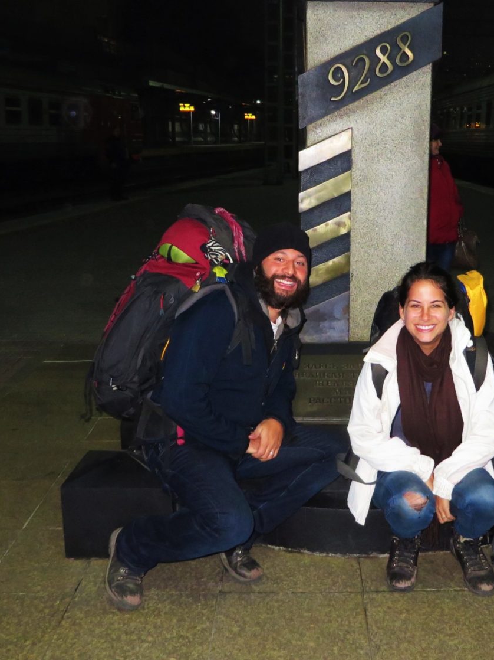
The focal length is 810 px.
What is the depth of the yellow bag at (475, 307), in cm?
437.5
